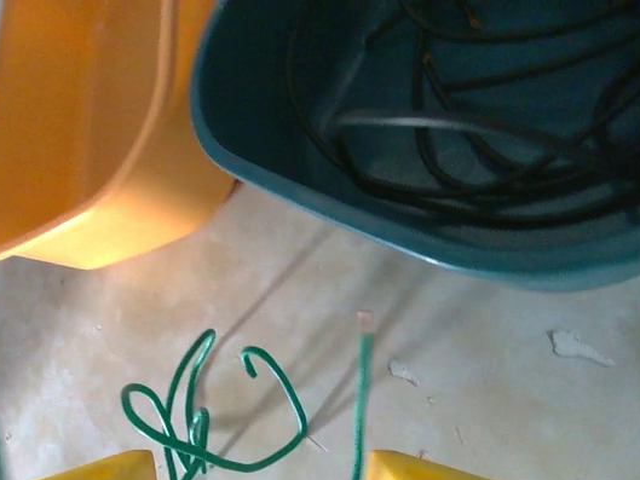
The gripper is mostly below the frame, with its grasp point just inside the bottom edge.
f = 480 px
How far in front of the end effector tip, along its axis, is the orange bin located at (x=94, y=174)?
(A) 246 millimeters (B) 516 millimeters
A
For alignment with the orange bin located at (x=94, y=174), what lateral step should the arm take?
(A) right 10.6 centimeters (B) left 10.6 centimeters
B
